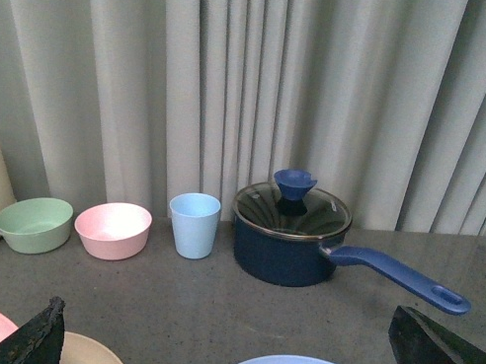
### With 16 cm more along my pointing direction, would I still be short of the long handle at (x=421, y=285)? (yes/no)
Yes

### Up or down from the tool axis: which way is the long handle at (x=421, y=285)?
Down

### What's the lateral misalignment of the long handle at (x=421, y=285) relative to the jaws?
Right: 24 cm

